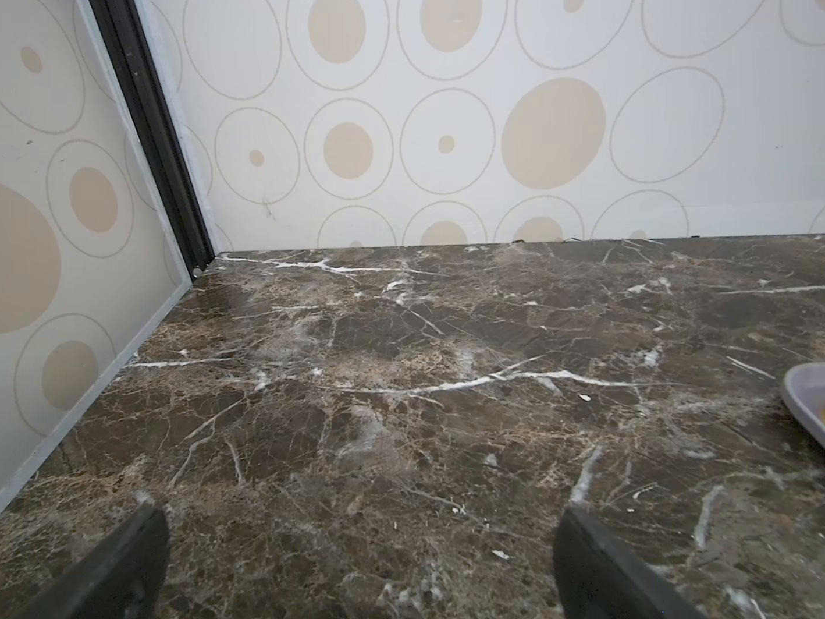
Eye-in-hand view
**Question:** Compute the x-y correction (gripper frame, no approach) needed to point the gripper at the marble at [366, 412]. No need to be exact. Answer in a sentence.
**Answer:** Go 1 cm right and 9 cm down.

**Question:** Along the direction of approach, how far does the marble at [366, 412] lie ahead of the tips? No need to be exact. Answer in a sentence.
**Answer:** It's 15 cm.

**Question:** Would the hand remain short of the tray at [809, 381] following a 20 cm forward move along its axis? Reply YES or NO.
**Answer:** NO

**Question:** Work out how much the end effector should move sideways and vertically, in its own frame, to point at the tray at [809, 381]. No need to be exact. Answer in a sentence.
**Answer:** Go 28 cm right and 6 cm down.

